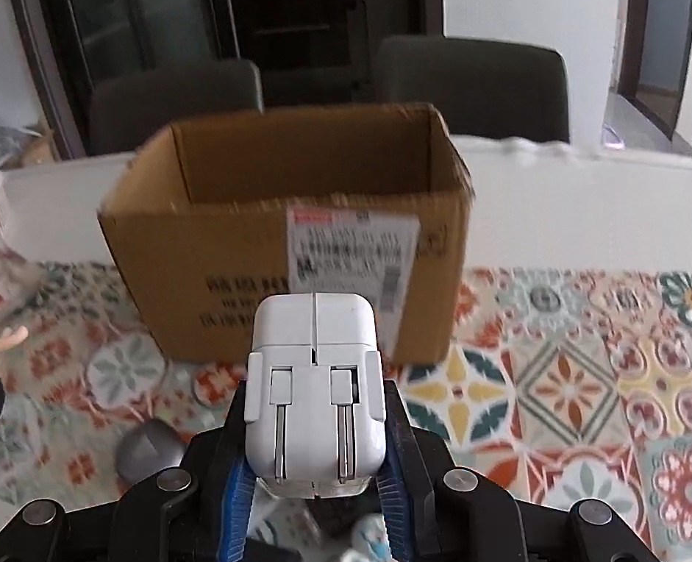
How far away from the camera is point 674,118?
2.28m

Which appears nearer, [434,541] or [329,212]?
[434,541]

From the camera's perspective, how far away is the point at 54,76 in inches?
57.20

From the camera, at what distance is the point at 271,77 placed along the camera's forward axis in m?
3.13

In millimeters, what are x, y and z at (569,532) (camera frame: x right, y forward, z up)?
(40, 63, -44)

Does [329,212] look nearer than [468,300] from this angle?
Yes

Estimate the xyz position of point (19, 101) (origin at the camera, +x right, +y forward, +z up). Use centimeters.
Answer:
(-139.2, 146.6, 78.2)

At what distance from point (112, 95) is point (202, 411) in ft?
2.27

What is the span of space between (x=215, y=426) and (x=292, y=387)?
255 millimetres

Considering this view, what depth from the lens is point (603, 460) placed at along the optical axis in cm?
27.1

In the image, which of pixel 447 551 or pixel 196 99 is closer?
pixel 447 551

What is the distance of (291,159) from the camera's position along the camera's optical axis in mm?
391

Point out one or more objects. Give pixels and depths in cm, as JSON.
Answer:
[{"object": "grey mouse", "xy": [148, 449], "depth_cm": 27.2}, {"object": "open cardboard box", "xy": [287, 243], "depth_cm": 27.1}, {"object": "runner", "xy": [640, 361], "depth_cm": 33.1}, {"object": "white plug adapter", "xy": [315, 398], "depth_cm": 9.2}]

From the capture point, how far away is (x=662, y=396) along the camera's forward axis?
30.2cm

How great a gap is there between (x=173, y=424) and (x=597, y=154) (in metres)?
0.67

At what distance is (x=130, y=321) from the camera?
0.40 metres

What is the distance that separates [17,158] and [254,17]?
217.6cm

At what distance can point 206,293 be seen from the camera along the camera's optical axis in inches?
11.74
